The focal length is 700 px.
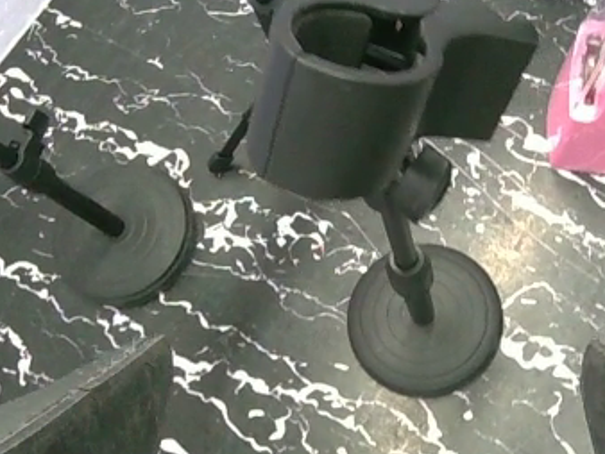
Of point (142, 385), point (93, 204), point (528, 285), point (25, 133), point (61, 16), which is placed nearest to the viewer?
point (142, 385)

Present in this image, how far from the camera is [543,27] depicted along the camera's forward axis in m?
0.554

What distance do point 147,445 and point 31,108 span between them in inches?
22.07

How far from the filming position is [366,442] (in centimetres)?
47.6

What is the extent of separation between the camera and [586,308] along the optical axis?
1.546ft

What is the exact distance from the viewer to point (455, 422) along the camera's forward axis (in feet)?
1.529

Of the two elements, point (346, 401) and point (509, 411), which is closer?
point (509, 411)

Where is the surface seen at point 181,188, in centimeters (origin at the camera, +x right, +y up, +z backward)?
(-9.5, 3.0, -57.8)

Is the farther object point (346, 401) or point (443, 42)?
point (346, 401)

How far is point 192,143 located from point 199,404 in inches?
8.33

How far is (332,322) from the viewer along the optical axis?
51.2 centimetres

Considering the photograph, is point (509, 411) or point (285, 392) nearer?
point (509, 411)

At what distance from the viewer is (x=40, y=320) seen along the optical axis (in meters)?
0.567

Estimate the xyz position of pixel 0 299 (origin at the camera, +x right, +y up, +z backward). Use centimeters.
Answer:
(-23.7, -5.9, -58.2)

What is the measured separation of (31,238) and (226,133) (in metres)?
0.179

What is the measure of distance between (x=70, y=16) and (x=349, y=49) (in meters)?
0.525

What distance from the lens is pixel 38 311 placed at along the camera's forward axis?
57.0 cm

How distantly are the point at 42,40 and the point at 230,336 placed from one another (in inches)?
13.15

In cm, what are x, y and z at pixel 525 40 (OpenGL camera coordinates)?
(7.0, 5.8, -21.6)

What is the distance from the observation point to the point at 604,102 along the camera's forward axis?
429mm

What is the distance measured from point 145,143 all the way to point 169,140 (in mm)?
20

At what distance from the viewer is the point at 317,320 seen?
1.688 feet

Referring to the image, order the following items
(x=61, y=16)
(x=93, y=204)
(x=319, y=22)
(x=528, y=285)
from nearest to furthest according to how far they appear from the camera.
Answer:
1. (x=319, y=22)
2. (x=528, y=285)
3. (x=93, y=204)
4. (x=61, y=16)
